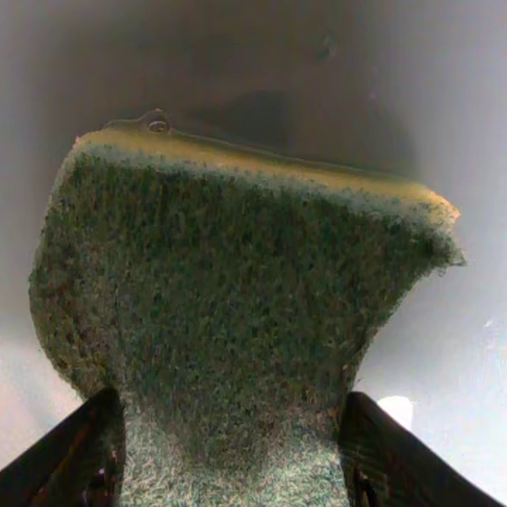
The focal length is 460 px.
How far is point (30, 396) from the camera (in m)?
0.110
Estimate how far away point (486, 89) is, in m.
0.088
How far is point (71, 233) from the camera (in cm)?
8.0
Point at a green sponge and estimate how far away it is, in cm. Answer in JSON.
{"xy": [233, 259], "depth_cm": 7.7}
